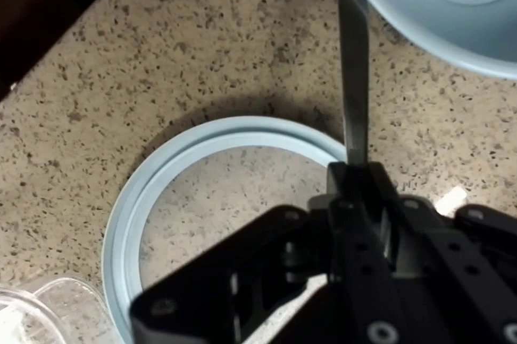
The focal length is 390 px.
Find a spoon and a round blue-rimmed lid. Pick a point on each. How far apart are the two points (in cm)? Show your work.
Spoon: at (354, 78), depth ≈ 16.6 cm
Round blue-rimmed lid: at (128, 216), depth ≈ 24.9 cm
Offset across the image ≈ 14.9 cm
Depth offset = 24.9 - 16.6 = 8.3 cm
Distance = sqrt(offset across the image^2 + depth offset^2) = sqrt(14.9^2 + 8.3^2) = 17.1 cm
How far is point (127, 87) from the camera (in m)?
0.25
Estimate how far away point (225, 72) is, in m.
0.25
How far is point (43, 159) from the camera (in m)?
0.26
